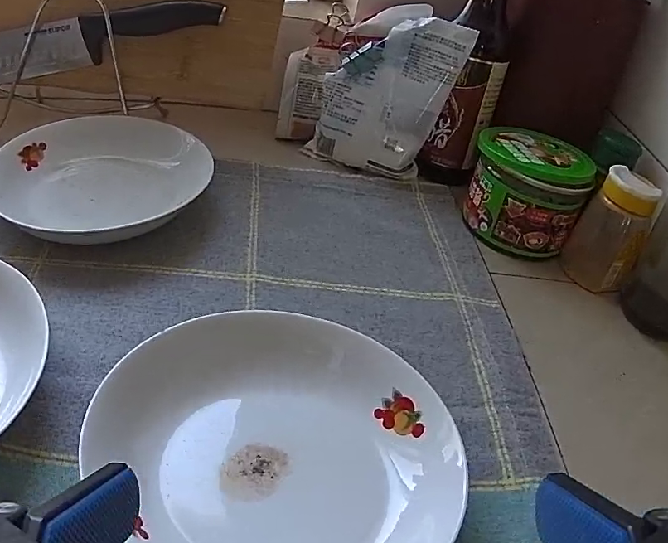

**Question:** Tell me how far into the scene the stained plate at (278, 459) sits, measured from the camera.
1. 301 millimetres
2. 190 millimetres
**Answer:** 1

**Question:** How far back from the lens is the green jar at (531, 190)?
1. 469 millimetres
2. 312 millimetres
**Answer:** 1

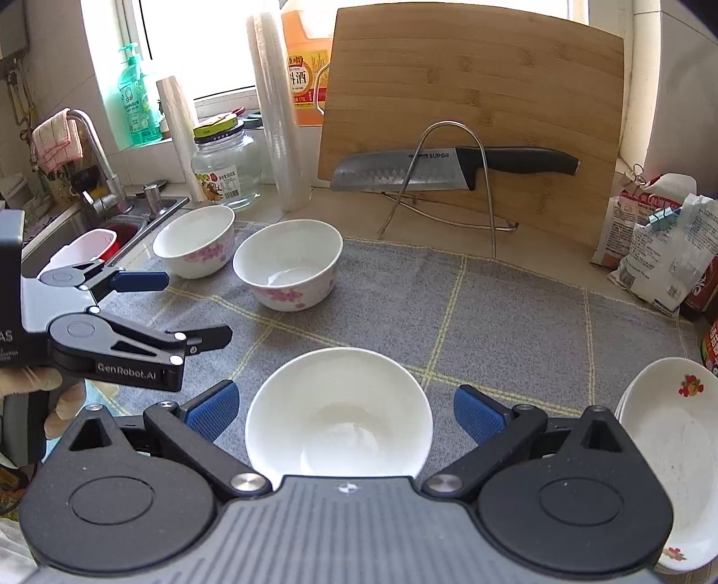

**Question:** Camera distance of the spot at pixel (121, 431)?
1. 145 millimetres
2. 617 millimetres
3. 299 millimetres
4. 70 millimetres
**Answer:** 4

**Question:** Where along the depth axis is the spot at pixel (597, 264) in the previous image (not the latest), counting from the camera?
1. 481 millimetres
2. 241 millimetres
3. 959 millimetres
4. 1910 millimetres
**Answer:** 1

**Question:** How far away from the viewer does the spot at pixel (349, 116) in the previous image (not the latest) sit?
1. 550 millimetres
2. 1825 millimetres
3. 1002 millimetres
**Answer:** 1

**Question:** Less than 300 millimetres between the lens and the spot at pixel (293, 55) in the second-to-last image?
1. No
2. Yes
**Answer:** 1

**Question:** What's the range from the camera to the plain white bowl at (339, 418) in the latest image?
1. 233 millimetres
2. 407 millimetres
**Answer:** 1

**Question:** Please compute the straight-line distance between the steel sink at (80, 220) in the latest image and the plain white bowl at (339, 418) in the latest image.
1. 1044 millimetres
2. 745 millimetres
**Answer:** 1

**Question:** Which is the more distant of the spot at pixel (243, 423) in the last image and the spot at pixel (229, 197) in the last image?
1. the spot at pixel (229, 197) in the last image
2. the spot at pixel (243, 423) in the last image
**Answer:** 1

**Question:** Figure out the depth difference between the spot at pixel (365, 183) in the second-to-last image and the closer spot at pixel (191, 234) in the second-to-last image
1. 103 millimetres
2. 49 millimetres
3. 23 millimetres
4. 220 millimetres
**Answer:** 1

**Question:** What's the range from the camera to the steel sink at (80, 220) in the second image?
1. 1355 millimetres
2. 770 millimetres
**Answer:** 2

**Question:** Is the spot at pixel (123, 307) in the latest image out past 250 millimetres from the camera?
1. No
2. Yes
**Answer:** 2

